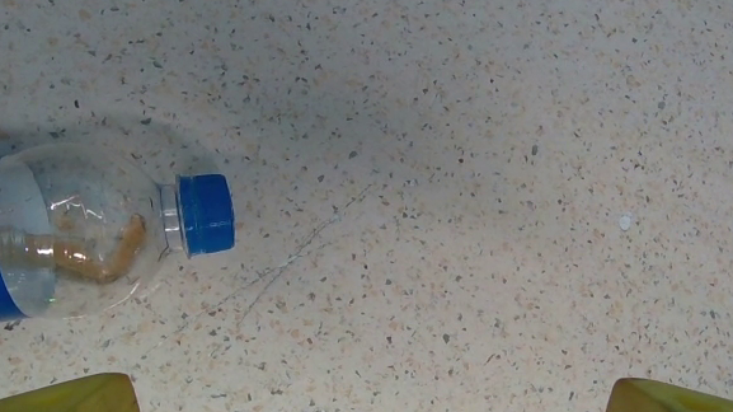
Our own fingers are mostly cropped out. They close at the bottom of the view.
The left-right offset of the blue-capped bottle at <73, 237> with respect to the end effector is 0.098 m to the left.
To be level with the blue-capped bottle at <73, 237>, the gripper must still advance 0.072 m.
